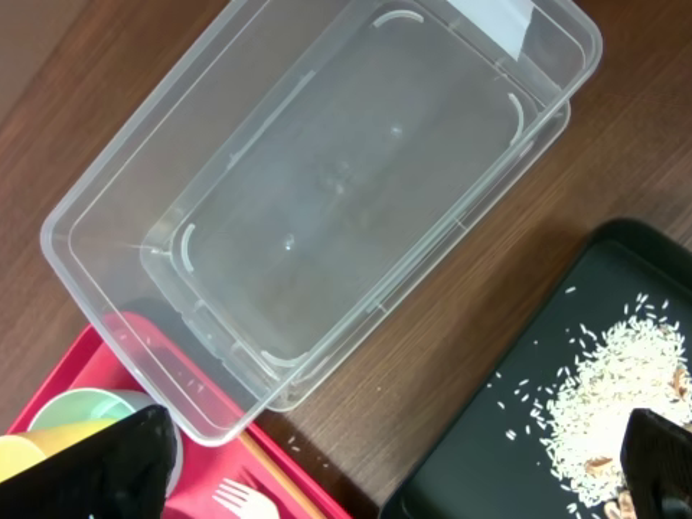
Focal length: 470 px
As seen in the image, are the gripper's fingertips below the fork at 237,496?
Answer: nope
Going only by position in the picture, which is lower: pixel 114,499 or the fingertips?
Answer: pixel 114,499
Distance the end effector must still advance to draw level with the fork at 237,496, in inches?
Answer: 7.0 inches
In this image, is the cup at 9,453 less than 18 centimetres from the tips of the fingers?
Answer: nope
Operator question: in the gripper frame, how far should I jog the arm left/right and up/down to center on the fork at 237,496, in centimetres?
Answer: left by 12.6 centimetres, down by 24.7 centimetres
